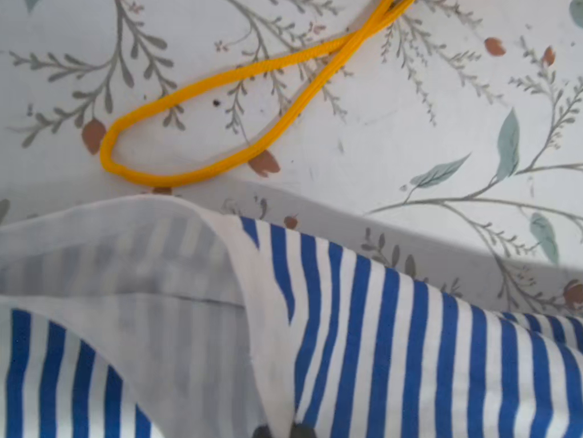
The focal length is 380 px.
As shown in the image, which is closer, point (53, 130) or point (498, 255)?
point (53, 130)

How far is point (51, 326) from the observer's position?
0.379ft

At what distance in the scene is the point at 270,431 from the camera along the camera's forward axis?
8.3 centimetres

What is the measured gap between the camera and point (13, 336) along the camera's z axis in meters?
0.113

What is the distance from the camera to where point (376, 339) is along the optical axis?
0.127 metres

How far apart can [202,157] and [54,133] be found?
1.86 inches

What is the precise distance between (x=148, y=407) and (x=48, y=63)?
4.25 inches

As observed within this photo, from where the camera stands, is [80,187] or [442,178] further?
[442,178]

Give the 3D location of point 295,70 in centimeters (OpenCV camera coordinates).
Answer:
(0.1, -5.1, 14.3)

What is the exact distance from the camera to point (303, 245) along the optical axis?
0.126 metres

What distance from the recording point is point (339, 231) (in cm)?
14.3

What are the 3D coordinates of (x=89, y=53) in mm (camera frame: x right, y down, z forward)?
(-67, -51, 129)

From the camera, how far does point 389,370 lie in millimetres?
127

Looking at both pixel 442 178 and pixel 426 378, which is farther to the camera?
pixel 442 178

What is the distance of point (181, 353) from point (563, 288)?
0.157 m

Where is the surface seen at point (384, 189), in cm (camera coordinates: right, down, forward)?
(3.5, -1.0, 14.8)

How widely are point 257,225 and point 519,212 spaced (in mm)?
113

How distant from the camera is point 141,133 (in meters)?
0.131

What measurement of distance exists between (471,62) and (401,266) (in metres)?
0.085

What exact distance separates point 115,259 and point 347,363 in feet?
0.265

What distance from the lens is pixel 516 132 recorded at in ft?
0.535
